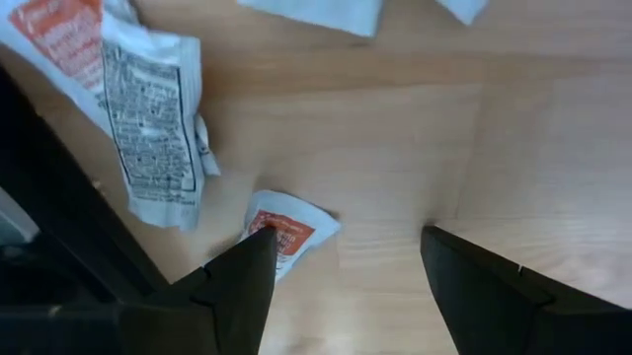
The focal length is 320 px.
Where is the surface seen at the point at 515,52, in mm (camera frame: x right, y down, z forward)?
(42, -27, 67)

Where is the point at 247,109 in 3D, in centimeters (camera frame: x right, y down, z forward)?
(-1.8, -1.8, 8.1)

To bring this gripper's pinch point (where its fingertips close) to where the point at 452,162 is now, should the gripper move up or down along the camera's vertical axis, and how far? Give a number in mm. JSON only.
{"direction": "up", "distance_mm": 24}

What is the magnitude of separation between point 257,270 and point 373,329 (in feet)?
0.33

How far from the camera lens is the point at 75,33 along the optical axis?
68mm

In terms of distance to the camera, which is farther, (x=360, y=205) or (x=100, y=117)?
(x=360, y=205)

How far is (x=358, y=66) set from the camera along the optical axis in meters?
0.07

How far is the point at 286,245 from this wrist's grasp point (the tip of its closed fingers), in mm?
22

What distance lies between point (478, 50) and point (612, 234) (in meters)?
0.08

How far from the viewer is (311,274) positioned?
129 millimetres

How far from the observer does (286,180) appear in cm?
9.6

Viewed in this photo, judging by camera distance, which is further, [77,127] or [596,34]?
[77,127]

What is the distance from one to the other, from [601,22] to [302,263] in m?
0.11

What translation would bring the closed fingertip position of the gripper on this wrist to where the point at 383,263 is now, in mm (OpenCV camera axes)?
(14, 12, 11)

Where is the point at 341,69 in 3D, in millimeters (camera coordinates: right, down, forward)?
(5, -25, 72)

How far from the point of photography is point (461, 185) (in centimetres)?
9.2

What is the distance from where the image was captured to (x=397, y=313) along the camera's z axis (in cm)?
14.4

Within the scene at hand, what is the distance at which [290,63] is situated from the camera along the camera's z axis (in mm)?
72

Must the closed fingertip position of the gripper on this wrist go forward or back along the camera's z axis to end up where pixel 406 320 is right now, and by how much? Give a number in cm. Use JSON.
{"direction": "forward", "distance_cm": 3.9}

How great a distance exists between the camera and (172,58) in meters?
0.07

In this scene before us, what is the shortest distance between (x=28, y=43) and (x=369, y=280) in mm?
125

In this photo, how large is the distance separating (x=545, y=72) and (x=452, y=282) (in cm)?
5.5

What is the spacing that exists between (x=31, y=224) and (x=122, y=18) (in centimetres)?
6.7

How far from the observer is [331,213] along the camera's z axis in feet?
0.34

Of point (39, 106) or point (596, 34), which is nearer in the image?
point (596, 34)
